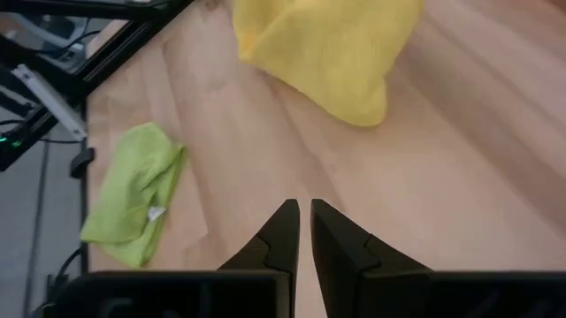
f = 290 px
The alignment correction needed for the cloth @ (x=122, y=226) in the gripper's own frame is 19.8 cm left and 13.7 cm down.
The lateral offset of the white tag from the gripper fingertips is 15.9 cm left.
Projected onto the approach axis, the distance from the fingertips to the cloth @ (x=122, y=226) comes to 19.2 cm.
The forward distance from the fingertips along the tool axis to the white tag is 20.1 cm.
